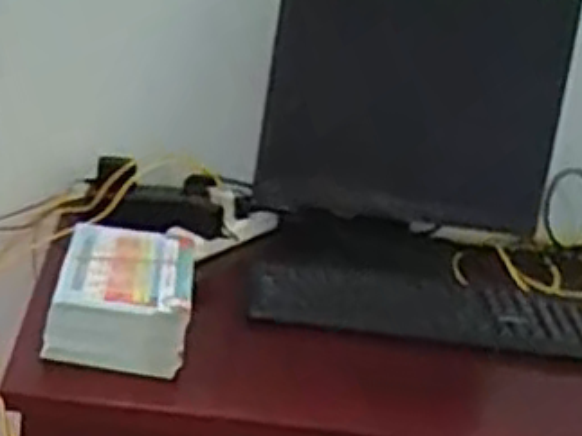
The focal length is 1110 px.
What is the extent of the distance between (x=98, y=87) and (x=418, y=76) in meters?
0.467

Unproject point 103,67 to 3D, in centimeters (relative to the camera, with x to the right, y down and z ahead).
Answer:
(-26.4, -21.3, 155.7)

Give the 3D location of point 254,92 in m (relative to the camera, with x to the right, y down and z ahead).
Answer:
(-0.054, -0.184, 1.649)

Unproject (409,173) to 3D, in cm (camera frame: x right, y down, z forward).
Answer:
(15.4, -5.7, 147.9)

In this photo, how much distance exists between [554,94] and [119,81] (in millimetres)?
591

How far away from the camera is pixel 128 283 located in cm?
115.9

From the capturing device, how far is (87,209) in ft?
4.721

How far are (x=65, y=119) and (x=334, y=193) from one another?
41.9 cm

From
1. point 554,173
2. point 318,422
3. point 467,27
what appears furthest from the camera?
point 554,173

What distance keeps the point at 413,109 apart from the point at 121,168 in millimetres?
376

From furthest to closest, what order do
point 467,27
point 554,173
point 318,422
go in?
point 554,173, point 467,27, point 318,422

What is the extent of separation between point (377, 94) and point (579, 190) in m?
0.330

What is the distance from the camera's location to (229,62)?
1607mm

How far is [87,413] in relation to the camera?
42.39 inches

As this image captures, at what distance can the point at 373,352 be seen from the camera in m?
1.208

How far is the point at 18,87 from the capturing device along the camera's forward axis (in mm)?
1522

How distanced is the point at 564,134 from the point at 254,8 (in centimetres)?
44.1

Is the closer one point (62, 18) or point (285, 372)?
point (285, 372)

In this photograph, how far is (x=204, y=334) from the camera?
3.987 ft

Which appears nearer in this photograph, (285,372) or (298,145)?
(285,372)

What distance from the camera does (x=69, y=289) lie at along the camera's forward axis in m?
1.121

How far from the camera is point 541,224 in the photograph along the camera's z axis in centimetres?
153.2

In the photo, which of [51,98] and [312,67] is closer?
[312,67]
